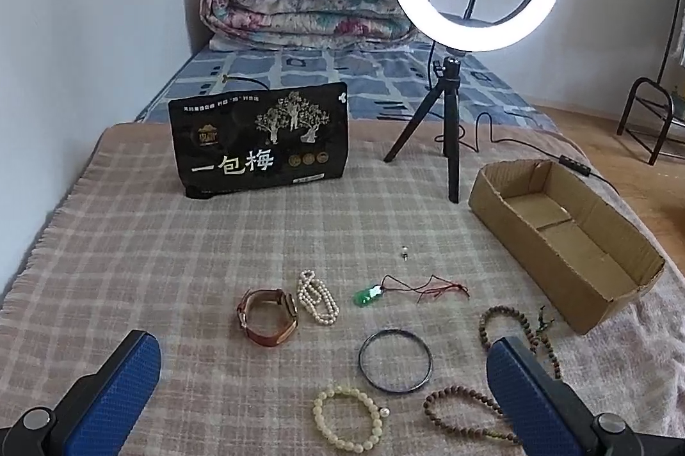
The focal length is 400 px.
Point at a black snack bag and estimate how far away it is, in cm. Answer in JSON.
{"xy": [262, 137], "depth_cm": 51.1}
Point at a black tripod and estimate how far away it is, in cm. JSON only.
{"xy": [447, 87], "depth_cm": 51.0}
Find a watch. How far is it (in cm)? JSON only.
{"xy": [262, 295], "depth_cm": 38.7}
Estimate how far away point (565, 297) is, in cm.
36.8
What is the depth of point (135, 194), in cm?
53.1
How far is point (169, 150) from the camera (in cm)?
63.0
